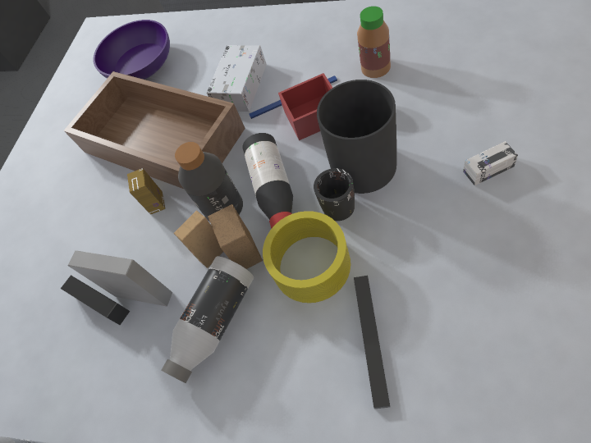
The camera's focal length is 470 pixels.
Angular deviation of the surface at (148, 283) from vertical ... 0°
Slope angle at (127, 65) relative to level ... 0°
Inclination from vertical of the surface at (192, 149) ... 90°
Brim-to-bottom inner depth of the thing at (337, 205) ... 45 mm
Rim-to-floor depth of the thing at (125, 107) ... 44 mm
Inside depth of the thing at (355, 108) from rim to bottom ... 106 mm
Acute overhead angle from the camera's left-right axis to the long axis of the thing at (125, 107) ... 28°
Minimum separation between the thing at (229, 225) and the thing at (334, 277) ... 14 mm
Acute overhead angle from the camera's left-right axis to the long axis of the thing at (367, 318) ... 85°
